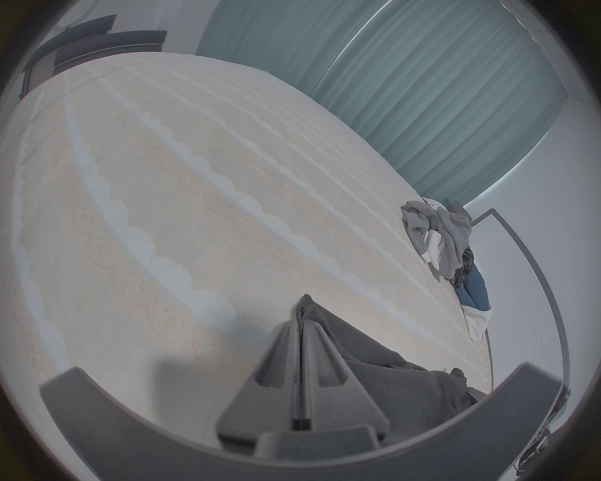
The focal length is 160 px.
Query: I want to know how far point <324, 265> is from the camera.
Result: 133 millimeters
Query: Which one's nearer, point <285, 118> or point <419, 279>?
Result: point <419, 279>
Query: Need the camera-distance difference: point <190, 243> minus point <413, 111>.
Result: -792 millimeters
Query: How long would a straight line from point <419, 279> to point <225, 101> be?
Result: 440 millimeters
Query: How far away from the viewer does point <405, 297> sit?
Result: 179 millimeters
